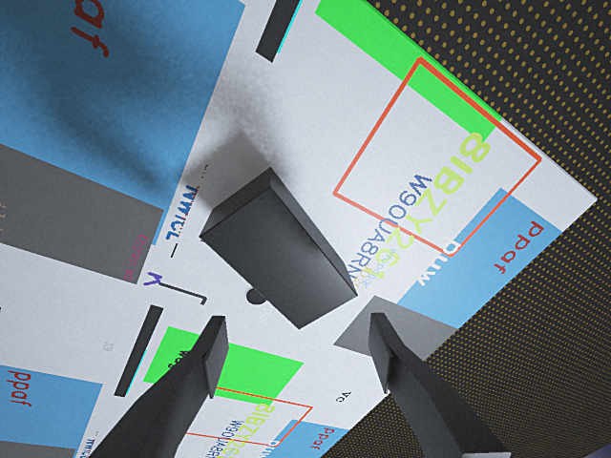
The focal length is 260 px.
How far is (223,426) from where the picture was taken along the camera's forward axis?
32.0cm

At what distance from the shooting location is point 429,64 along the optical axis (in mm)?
160

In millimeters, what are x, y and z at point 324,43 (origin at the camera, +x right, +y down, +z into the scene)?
(11, -106, 149)

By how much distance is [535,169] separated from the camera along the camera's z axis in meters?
0.202

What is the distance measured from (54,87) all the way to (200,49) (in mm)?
84

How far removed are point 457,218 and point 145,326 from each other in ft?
0.937

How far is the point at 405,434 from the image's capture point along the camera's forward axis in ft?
7.088

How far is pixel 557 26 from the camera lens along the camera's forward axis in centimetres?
89.4

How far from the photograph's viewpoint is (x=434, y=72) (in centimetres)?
16.3

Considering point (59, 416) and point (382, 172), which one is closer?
point (382, 172)

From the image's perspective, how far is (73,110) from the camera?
0.495ft

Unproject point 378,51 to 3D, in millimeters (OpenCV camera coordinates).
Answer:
(43, -105, 154)

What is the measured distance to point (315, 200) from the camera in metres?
0.194

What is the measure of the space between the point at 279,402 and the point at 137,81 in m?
0.337

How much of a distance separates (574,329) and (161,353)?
249.0 cm

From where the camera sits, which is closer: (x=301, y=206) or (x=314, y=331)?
(x=301, y=206)

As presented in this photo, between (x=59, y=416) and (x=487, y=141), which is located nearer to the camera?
(x=487, y=141)

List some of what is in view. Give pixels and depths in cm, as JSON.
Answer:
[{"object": "box", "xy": [279, 250], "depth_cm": 16.1}, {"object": "coin", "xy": [255, 297], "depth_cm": 22.8}]
